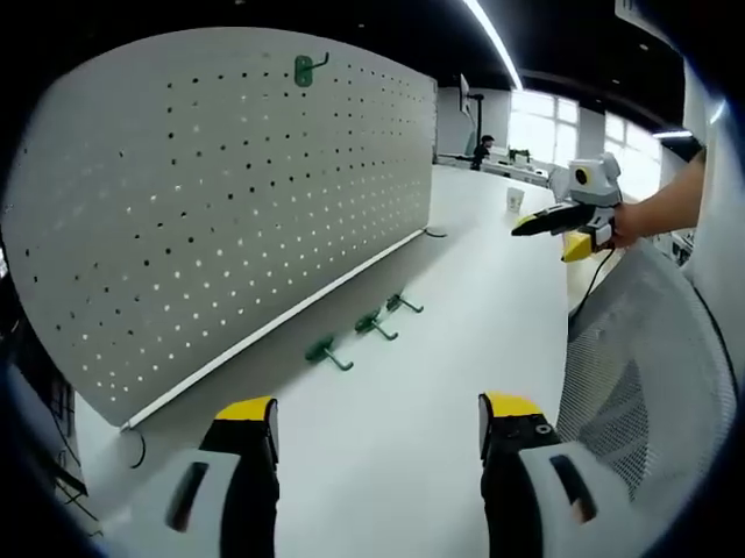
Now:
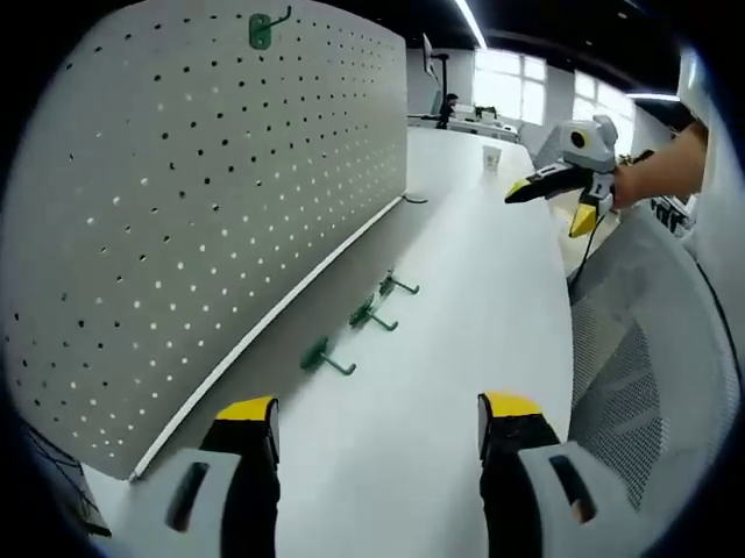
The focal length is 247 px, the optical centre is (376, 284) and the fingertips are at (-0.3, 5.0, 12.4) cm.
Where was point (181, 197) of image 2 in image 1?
[206, 207]
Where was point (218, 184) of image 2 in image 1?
[240, 200]
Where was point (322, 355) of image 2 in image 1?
[326, 351]
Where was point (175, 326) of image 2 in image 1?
[185, 313]
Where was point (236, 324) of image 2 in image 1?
[241, 325]
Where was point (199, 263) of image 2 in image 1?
[215, 264]
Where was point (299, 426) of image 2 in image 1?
[299, 410]
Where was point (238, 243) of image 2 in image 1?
[251, 253]
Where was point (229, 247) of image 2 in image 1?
[244, 255]
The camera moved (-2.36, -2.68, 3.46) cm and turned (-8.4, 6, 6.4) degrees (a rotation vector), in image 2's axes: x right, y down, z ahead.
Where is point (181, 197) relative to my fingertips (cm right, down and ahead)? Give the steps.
Match in image 1: (206, 207)
Lens distortion: too large to triangulate
Depth ≈ 13.7 cm
Right of the camera ≈ -15.2 cm
Down from the camera ≈ -6.8 cm
From the fingertips = (right, down, depth) - fingertips = (-15.2, -6.8, 13.7) - (-0.3, 5.0, 12.4) = (-14.9, -11.8, 1.3) cm
Would closing now pinch that exact spot? no
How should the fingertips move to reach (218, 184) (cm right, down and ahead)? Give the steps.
Match in image 1: (240, 200)
Lens distortion: too large to triangulate
Depth ≈ 16.5 cm
Right of the camera ≈ -13.5 cm
Down from the camera ≈ -8.5 cm
From the fingertips = (right, down, depth) - fingertips = (-13.5, -8.5, 16.5) - (-0.3, 5.0, 12.4) = (-13.2, -13.5, 4.1) cm
Would closing now pinch that exact spot? no
